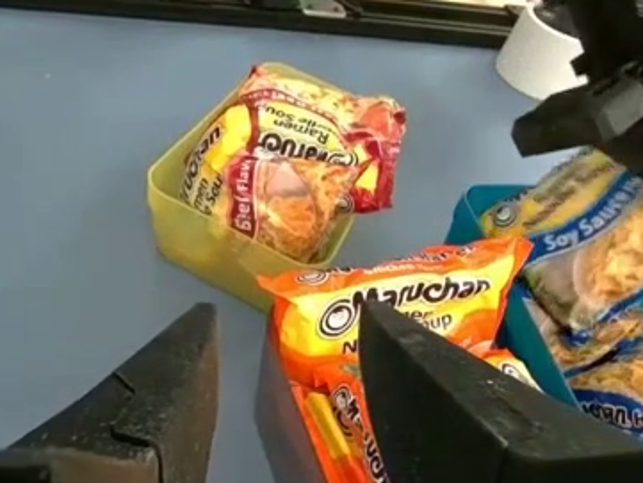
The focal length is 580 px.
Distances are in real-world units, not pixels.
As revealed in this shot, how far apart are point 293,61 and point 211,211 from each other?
1.024ft

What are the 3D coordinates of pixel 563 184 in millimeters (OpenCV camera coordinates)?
(144, -35, 370)

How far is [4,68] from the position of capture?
476 millimetres

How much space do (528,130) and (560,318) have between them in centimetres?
12.1

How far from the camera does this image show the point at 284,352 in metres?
0.28

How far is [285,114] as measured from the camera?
1.146 feet

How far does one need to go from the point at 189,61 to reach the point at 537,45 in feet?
1.20

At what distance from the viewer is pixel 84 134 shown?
448 mm

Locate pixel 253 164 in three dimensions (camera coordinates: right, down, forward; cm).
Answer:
(-3.8, -4.2, 31.9)

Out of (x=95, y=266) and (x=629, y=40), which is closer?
(x=629, y=40)

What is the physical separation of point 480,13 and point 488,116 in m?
0.20

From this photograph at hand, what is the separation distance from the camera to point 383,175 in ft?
1.24

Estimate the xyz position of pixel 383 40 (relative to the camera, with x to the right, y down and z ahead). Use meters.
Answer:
(0.069, -0.231, 0.675)

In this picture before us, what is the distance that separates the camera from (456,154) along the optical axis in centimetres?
56.1

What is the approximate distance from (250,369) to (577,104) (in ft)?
0.74

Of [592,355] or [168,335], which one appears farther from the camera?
[592,355]

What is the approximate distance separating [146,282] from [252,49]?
0.32 metres

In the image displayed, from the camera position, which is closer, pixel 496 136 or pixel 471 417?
pixel 471 417

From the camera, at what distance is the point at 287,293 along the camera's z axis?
266 millimetres

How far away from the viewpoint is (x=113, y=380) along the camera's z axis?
72 millimetres

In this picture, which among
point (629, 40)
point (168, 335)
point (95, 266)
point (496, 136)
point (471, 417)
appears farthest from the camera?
point (496, 136)

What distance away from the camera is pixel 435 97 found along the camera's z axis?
2.027 ft

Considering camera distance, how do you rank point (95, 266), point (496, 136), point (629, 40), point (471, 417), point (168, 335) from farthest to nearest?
point (496, 136) > point (95, 266) > point (629, 40) > point (168, 335) > point (471, 417)
